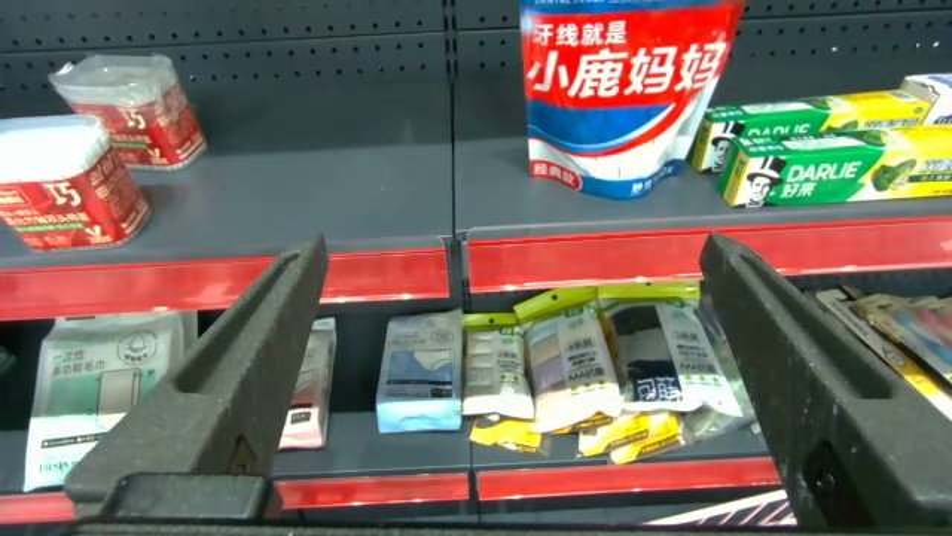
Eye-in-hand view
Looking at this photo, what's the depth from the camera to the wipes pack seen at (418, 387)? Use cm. 71.0 centimetres
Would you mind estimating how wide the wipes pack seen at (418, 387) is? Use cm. 11.5 centimetres
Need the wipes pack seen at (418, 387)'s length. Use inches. 7.0 inches
